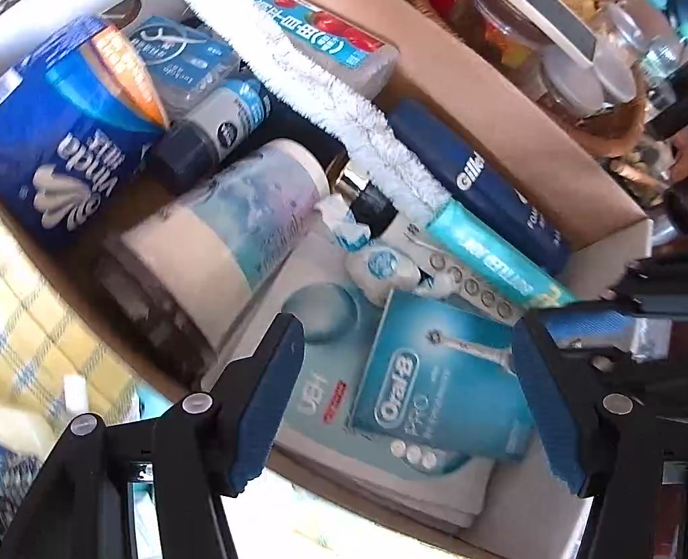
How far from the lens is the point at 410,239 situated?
0.255 meters

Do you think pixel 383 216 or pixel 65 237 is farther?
pixel 383 216

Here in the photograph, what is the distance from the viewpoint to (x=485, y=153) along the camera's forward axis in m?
0.279

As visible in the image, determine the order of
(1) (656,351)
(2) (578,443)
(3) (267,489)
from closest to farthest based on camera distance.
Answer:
(2) (578,443) < (3) (267,489) < (1) (656,351)

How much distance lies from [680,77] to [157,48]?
2.188 ft

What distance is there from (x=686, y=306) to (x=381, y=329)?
15.4 centimetres

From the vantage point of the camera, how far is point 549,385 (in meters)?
0.084

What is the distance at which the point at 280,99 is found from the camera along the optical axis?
23.4cm

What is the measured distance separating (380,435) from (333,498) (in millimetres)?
75

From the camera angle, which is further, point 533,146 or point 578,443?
point 533,146

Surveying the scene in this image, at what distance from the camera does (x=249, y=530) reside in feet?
0.663

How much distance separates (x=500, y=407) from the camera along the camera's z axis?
0.736 feet

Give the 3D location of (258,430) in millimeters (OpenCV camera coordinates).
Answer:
(-19, 33, 87)

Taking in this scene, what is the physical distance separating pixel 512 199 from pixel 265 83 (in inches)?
7.25

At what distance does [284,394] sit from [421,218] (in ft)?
0.538

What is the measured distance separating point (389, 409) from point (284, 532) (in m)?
0.100

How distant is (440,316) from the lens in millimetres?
226

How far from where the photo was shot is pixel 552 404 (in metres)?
0.082

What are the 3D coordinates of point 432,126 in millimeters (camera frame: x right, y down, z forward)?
(58, -102, 259)

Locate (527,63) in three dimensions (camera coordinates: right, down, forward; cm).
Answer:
(17.3, -20.6, 33.1)

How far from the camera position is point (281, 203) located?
0.213 m

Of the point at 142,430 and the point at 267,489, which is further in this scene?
the point at 267,489

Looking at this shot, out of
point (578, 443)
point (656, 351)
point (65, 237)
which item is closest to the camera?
point (578, 443)
